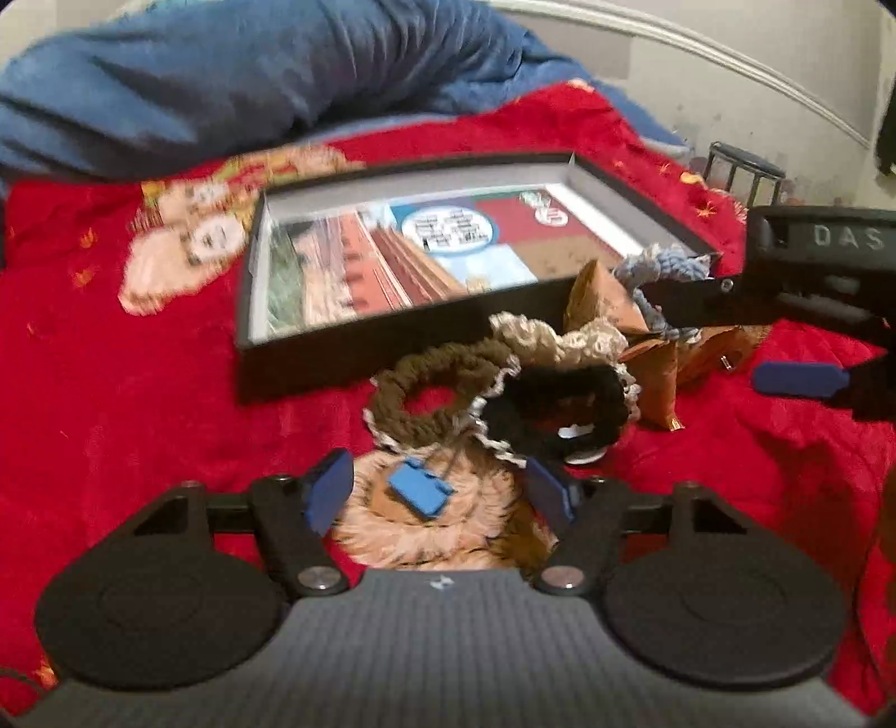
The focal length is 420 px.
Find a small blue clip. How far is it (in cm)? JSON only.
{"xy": [417, 493], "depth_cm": 16.4}
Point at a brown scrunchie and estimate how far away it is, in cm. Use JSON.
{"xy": [431, 386], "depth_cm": 21.2}
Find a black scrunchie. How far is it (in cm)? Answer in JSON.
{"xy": [554, 397], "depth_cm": 18.4}
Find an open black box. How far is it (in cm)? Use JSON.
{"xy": [391, 358], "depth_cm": 21.8}
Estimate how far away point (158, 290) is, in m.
0.28
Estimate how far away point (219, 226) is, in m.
0.36
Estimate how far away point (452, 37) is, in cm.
60.7
